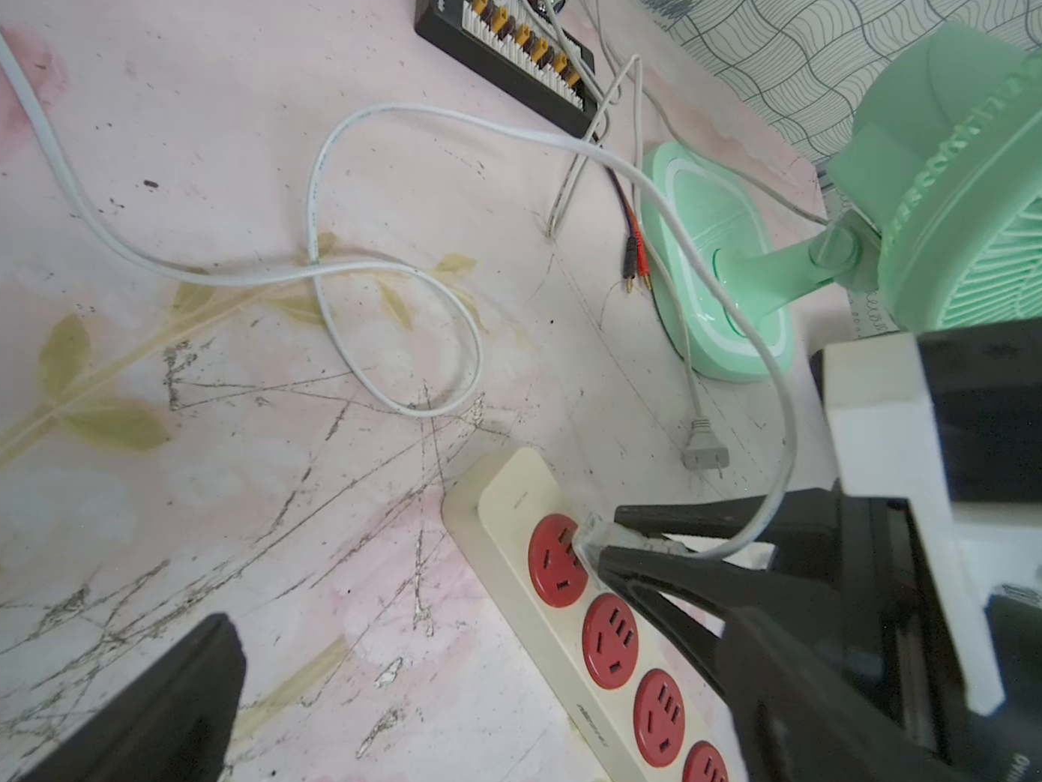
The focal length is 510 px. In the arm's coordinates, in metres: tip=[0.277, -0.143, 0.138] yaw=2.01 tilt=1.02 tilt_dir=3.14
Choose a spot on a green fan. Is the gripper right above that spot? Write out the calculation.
Green fan: pixel (1025, 170)
Where the gripper would land: (292, 615)
Offset right in the image ~ 0.234 m
Offset up in the image ~ 0.167 m
Image right, in the arm's axes = (cos(yaw), sin(yaw)) = (cos(2.01), sin(2.01)) = (-0.425, 0.905)
Image up, in the arm's axes = (-sin(yaw), cos(yaw)) = (-0.905, -0.425)
Move = offset right * image right + offset up * image up = 0.234 * (-0.425, 0.905) + 0.167 * (-0.905, -0.425) = (-0.251, 0.141) m
Goal = tip + move = (0.277, -0.143) + (-0.251, 0.141) = (0.026, -0.002) m
Distance to move = sqrt((-0.251)**2 + 0.141**2) = 0.288 m
Lined up (within 0.02 m)? 0.288 >= 0.02, so no
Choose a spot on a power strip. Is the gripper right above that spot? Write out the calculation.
Power strip: pixel (510, 520)
Where the gripper would land: (292, 615)
Offset right in the image ~ 0.077 m
Offset up in the image ~ 0.033 m
Image right, in the arm's axes = (cos(yaw), sin(yaw)) = (cos(2.01), sin(2.01)) = (-0.425, 0.905)
Image up, in the arm's axes = (-sin(yaw), cos(yaw)) = (-0.905, -0.425)
Move = offset right * image right + offset up * image up = 0.077 * (-0.425, 0.905) + 0.033 * (-0.905, -0.425) = (-0.063, 0.056) m
Goal = tip + move = (0.277, -0.143) + (-0.063, 0.056) = (0.214, -0.087) m
Distance to move = sqrt((-0.063)**2 + 0.056**2) = 0.084 m
Lined up (within 0.02 m)? 0.084 >= 0.02, so no
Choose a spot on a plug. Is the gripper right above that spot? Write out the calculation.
Plug: pixel (705, 451)
Where the gripper would land: (292, 615)
Offset right in the image ~ 0.260 m
Offset up in the image ~ 0.090 m
Image right, in the arm's axes = (cos(yaw), sin(yaw)) = (cos(2.01), sin(2.01)) = (-0.425, 0.905)
Image up, in the arm's axes = (-sin(yaw), cos(yaw)) = (-0.905, -0.425)
Move = offset right * image right + offset up * image up = 0.260 * (-0.425, 0.905) + 0.090 * (-0.905, -0.425) = (-0.192, 0.197) m
Goal = tip + move = (0.277, -0.143) + (-0.192, 0.197) = (0.085, 0.054) m
Distance to move = sqrt((-0.192)**2 + 0.197**2) = 0.275 m
Lined up (within 0.02 m)? 0.275 >= 0.02, so no
